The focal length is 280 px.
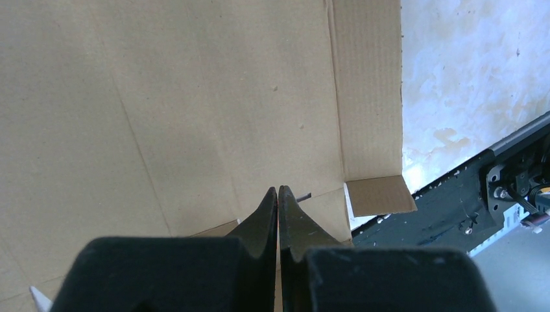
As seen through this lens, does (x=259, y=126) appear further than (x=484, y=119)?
No

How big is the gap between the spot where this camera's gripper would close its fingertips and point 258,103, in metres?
0.074

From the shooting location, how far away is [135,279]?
3.1cm

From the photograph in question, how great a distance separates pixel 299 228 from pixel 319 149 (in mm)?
137

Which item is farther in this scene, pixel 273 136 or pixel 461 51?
pixel 461 51

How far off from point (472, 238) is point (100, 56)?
1.306ft

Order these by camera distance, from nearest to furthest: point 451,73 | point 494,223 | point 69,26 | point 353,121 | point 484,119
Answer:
point 69,26 → point 353,121 → point 451,73 → point 484,119 → point 494,223

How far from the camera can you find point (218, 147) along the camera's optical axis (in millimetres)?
195

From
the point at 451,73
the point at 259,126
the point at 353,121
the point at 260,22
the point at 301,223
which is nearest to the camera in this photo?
the point at 301,223

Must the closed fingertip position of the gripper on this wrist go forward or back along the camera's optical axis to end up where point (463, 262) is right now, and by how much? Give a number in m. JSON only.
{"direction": "back", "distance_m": 0.117}

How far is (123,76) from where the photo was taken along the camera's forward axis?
0.163 meters

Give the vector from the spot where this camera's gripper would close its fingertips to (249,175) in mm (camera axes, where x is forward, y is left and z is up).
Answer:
(61, 23, 5)

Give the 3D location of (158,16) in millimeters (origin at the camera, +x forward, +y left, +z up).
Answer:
(160, 70, 80)

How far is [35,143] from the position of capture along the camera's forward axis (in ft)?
0.518

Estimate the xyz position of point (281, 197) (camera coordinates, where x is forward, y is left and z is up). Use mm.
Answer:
(130, -1, -19)

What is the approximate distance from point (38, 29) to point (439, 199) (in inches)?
13.58

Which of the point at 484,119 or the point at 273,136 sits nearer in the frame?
the point at 273,136

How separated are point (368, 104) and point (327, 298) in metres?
0.216

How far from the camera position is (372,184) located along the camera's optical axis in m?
0.230

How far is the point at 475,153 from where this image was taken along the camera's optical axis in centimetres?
29.2

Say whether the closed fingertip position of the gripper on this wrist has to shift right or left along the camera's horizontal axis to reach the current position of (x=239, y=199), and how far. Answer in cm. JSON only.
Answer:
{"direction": "left", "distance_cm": 3.1}

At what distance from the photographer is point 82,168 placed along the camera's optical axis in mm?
170

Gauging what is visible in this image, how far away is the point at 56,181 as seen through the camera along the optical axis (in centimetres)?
16.7

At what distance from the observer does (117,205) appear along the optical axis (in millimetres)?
183

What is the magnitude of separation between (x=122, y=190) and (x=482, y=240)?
387 mm

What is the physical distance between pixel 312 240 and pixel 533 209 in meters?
0.397

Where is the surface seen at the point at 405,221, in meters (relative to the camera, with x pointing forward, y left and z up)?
(0.283, -0.128, -0.066)
